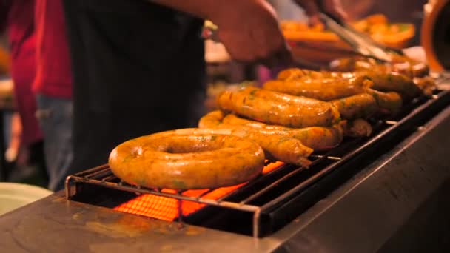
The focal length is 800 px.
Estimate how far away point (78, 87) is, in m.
1.646
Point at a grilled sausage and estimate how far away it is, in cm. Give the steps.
Pixel: (187, 160)
Opposite edges: (109, 161), (263, 158)
Apparent size = sqrt((263 - 109)^2 + (161 - 158)^2) = 154 px
Physical size ≈ 17.5 cm
Distance from the camera = focal length * physical size / apparent size = 800 * 17.5 / 154 = 90.9 cm
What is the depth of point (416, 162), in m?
1.073
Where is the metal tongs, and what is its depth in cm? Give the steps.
Pixel: (359, 40)
Opposite edges: (320, 16), (391, 59)
Apparent size = sqrt((391 - 320)^2 + (59 - 16)^2) = 83 px
Physical size ≈ 16.8 cm
Distance from the camera = focal length * physical size / apparent size = 800 * 16.8 / 83 = 161.9 cm
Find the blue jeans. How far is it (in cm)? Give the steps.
Pixel: (56, 137)
Opposite edges: (52, 97), (60, 189)
Apparent size = sqrt((60 - 52)^2 + (189 - 97)^2) = 92 px
Physical size ≈ 20.4 cm
Distance from the camera = focal length * physical size / apparent size = 800 * 20.4 / 92 = 177.4 cm
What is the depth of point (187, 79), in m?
1.812
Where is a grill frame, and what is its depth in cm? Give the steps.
Pixel: (331, 156)
Opposite edges: (68, 197), (447, 103)
Apparent size = sqrt((447 - 68)^2 + (197 - 103)^2) = 390 px
Physical size ≈ 51.1 cm
Distance from the camera = focal length * physical size / apparent size = 800 * 51.1 / 390 = 104.8 cm
